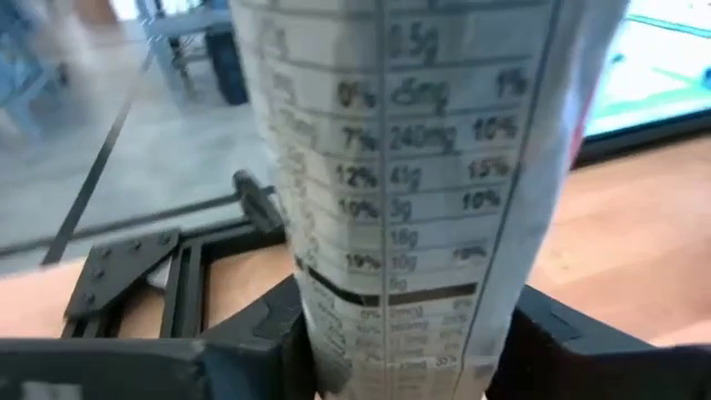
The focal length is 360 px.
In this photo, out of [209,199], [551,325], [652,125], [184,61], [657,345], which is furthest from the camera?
[184,61]

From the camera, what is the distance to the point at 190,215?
1640mm

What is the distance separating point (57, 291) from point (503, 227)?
288 mm

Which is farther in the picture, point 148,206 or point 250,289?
point 148,206

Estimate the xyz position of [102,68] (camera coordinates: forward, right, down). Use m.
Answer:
(3.453, -2.487, -1.316)

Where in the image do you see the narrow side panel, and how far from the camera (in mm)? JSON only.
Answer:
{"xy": [400, 323], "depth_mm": 61}

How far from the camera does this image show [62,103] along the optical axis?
2.860 m

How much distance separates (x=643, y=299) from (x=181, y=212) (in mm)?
1748

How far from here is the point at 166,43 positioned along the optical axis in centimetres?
250.0

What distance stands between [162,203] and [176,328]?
1730 millimetres

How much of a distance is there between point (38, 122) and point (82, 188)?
4.116 feet

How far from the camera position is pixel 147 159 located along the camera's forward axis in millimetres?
2065

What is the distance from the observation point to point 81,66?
350.3 centimetres

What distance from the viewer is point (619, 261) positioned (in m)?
0.240

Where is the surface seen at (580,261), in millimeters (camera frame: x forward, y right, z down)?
(242, 150, 39)

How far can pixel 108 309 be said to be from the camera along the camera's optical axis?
0.214 metres

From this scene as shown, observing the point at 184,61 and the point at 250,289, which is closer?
the point at 250,289

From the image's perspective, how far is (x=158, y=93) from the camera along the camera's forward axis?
2.850 meters
